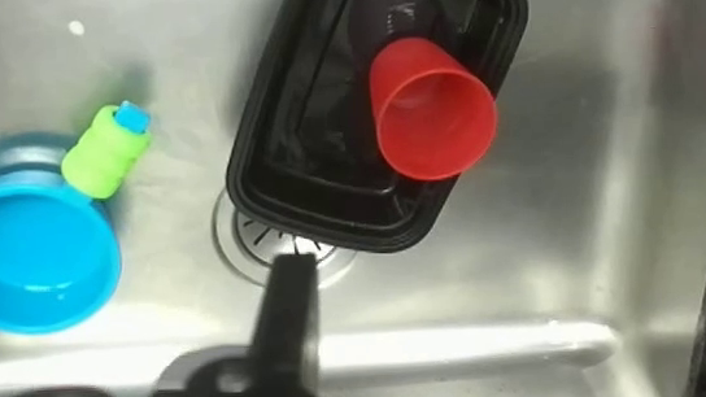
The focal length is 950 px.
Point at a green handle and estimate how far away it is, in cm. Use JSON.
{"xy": [105, 153], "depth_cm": 62.7}
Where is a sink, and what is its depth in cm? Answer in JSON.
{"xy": [589, 245], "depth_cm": 75.9}
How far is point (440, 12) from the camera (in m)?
0.647
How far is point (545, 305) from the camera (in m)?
0.779
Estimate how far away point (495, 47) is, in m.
0.627
